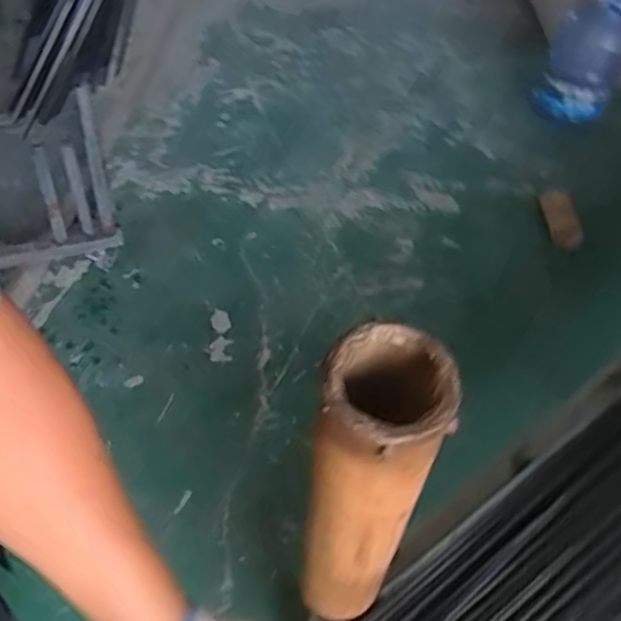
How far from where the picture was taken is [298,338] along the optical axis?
1695mm

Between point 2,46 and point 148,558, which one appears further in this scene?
point 2,46

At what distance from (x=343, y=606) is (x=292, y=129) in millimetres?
1708

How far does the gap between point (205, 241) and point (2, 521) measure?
152.6cm

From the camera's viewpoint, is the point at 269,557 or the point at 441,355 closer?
the point at 441,355

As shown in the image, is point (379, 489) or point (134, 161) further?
point (134, 161)

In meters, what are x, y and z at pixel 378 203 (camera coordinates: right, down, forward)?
(0.208, -0.333, 2.031)

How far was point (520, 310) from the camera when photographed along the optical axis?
6.019 feet

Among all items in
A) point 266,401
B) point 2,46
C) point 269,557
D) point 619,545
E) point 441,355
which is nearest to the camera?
point 441,355

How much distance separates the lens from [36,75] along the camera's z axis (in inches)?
42.31

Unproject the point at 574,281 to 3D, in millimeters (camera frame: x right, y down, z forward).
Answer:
(726, -86, 1890)

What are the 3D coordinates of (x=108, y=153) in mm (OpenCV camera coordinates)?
(-688, -535, 2149)

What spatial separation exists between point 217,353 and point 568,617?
0.97 metres

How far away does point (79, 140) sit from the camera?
4.861 feet

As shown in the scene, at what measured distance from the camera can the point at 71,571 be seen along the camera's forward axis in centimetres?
42.5

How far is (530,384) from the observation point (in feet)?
5.54

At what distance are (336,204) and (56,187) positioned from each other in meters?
0.83

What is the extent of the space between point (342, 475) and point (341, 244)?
148.2 cm

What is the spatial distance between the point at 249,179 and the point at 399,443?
1.75 metres

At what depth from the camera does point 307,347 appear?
1677 millimetres

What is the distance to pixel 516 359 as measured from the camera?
1756 mm

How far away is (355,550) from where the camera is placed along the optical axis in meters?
0.60

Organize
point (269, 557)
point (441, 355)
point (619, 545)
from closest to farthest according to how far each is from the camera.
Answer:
1. point (441, 355)
2. point (619, 545)
3. point (269, 557)
